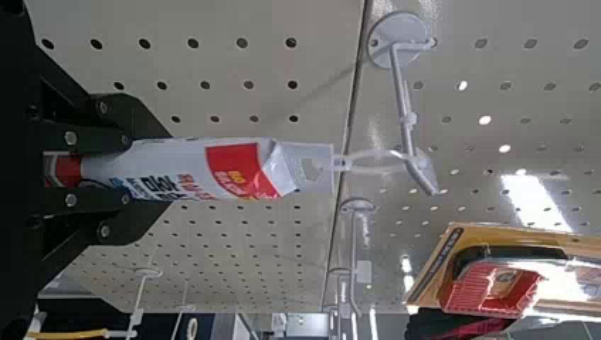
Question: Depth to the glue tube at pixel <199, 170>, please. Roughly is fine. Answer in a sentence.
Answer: By my estimate, the glue tube at pixel <199, 170> is 4 in from the camera.

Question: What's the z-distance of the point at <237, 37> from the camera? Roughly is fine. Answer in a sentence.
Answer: The point at <237, 37> has a depth from the camera of 7 in.

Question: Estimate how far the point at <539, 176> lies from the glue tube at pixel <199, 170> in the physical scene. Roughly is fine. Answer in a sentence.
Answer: The segment joining the glue tube at pixel <199, 170> and the point at <539, 176> has a length of 12 in.

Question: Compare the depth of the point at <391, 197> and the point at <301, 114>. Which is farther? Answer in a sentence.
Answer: For the point at <391, 197> versus the point at <301, 114>, the deeper object is the point at <391, 197>.

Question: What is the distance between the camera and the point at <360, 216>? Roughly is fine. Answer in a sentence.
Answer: The estimated depth of the point at <360, 216> from the camera is 13 in.

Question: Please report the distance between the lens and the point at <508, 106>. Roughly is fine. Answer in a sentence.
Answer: The camera sees the point at <508, 106> at a depth of 8 in.

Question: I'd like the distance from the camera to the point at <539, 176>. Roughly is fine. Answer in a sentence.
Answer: From where the picture was taken, the point at <539, 176> is about 11 in away.

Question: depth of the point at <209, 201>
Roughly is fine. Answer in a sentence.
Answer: Seen from the camera, the point at <209, 201> lies at a depth of 12 in.

